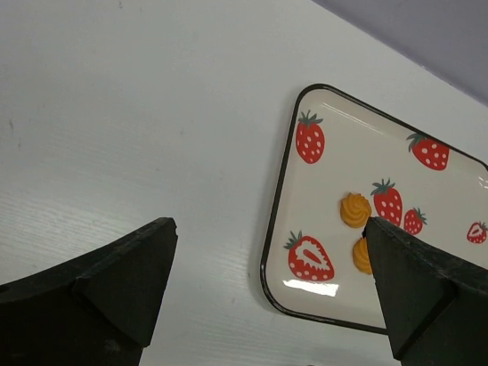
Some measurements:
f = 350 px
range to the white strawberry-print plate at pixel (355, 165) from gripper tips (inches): 12
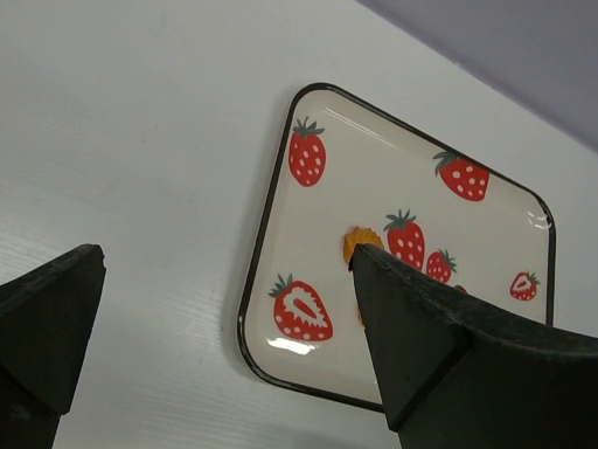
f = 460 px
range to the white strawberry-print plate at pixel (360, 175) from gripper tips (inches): 12
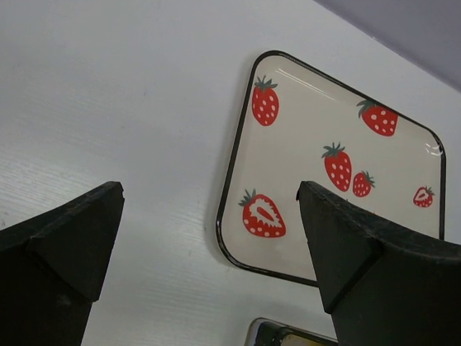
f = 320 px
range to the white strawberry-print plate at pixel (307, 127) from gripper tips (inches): 11
